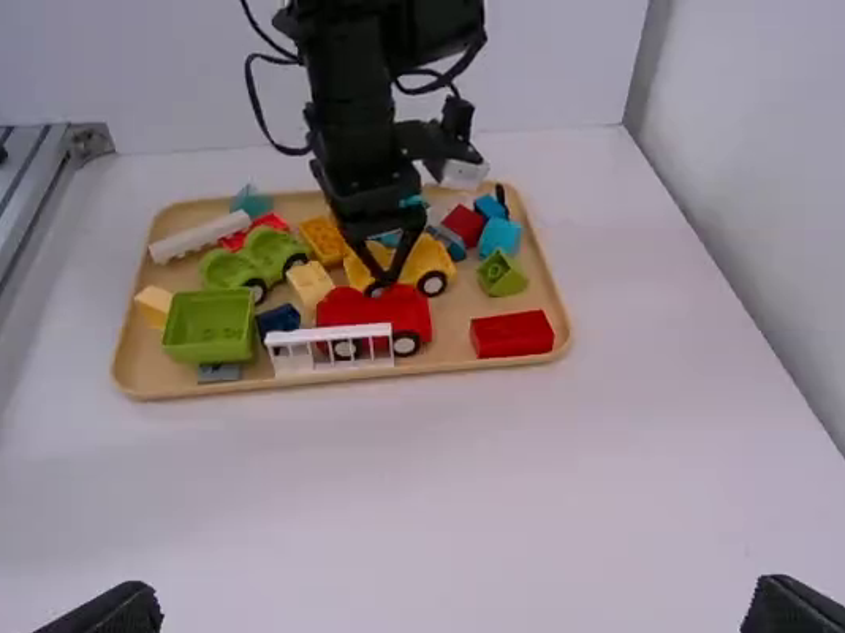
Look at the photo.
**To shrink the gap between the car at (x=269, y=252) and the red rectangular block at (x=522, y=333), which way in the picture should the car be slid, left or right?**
Right.

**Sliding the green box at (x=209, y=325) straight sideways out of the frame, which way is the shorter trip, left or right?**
Left.

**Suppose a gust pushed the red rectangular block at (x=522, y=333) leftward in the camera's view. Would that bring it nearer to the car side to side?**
Yes.

